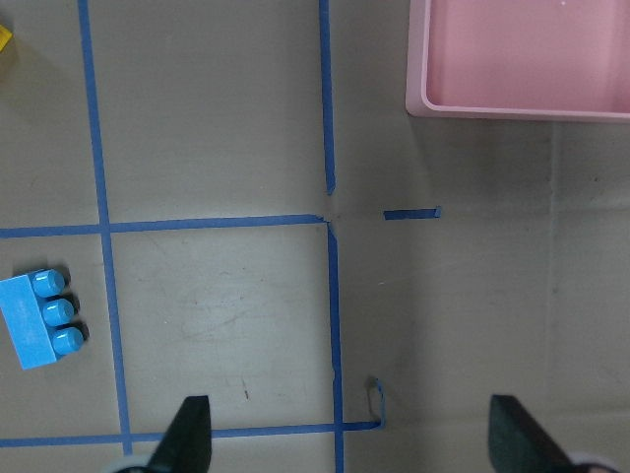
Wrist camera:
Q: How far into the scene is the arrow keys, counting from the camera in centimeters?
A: no arrow keys in this image
Q: Does this frame include the blue block?
A: yes
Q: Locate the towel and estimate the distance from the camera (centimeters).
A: no towel in view
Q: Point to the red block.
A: no red block in this image
Q: Kindly provide the distance between the surface at [501, 377] and the surface at [418, 327]. In centimeters, please.
A: 11.4
